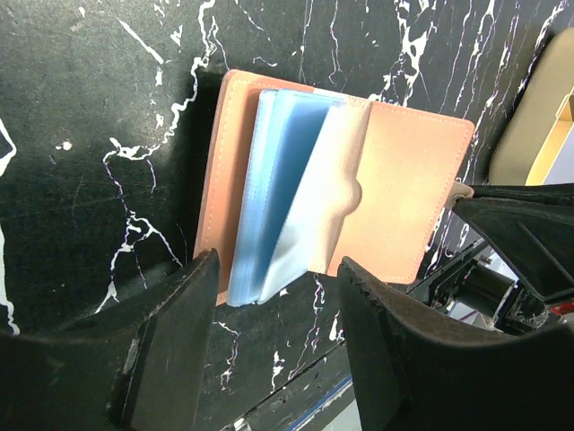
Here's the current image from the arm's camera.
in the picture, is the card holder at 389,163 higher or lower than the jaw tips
Higher
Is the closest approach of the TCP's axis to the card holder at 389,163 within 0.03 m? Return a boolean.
False
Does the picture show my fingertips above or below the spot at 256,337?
Above
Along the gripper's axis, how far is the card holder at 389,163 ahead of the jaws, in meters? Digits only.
0.061
